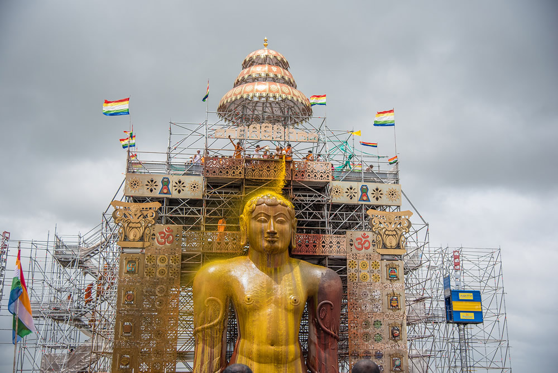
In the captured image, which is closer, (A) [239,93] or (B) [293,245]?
(B) [293,245]

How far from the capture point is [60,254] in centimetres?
2094

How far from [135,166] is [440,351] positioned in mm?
13234

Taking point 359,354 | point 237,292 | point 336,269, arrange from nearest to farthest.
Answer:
point 237,292 < point 359,354 < point 336,269

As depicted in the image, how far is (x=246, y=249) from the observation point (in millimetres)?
15664

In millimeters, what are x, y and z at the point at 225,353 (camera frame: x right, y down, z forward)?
(-1039, 3224, 10367)

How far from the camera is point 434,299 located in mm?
20562

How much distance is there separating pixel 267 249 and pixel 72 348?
12868 mm

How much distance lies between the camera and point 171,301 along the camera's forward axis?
47.3 feet

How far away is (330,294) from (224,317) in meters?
2.09

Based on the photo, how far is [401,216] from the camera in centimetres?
1552

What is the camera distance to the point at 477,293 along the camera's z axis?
65.4 feet

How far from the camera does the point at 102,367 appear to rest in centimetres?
1903

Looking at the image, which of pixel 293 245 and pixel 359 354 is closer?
pixel 293 245

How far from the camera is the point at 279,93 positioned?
63.4 ft

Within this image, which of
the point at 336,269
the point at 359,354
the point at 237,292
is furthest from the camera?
the point at 336,269

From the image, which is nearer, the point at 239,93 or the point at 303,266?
the point at 303,266

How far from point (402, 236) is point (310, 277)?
6005mm

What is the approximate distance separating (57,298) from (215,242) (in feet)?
27.4

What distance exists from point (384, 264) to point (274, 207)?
667cm

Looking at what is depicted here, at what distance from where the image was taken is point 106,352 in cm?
1573

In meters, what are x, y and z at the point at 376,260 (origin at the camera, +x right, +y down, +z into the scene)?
(2.87, 2.17, 15.73)

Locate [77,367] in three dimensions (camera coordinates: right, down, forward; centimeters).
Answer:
(-726, 651, 1933)
